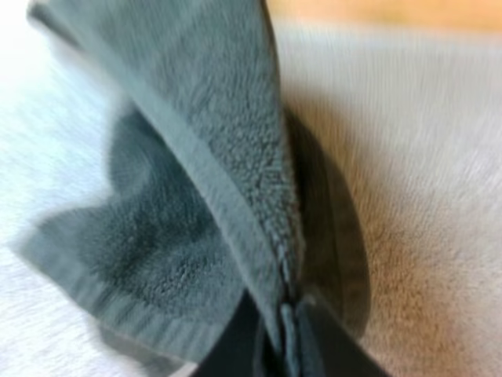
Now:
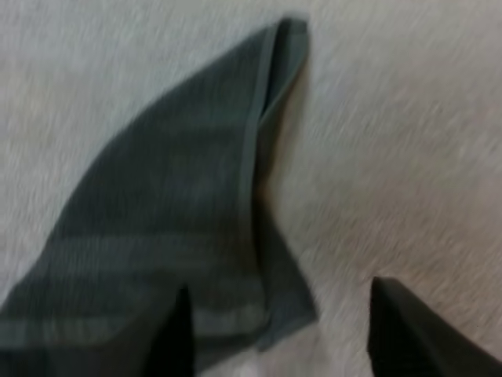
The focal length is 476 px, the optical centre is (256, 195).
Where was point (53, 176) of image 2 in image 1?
out of view
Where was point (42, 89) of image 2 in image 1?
out of view
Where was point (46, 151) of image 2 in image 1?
out of view
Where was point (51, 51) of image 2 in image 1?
out of view
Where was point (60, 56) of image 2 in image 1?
out of view
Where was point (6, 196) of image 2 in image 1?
out of view
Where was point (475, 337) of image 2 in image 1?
out of view
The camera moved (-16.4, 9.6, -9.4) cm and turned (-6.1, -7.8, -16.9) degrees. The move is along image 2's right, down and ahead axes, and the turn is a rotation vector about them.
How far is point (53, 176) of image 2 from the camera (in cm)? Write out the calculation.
Same point in image 1: out of view, so can't triangulate
Depth by eye ≈ 35.0 cm
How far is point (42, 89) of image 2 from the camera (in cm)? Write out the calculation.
Same point in image 1: out of view, so can't triangulate
Depth by eye ≈ 36.5 cm
